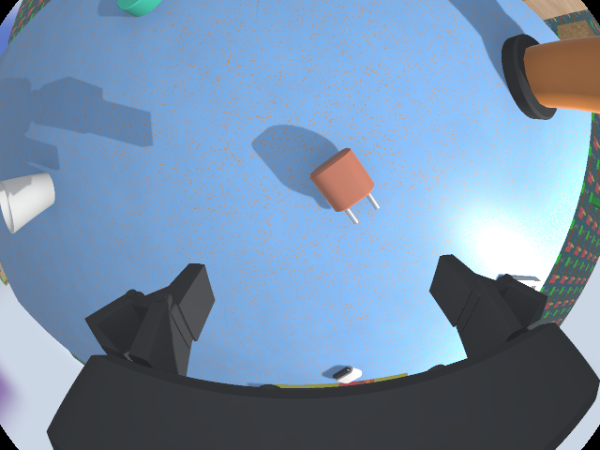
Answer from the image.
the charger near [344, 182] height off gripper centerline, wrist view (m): up 0.03
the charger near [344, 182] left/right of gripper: right
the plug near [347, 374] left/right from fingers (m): right 0.05
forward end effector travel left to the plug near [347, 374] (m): 0.07
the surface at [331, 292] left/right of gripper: right
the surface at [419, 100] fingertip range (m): 0.15
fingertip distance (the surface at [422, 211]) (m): 0.12
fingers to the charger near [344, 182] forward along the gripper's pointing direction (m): 0.06
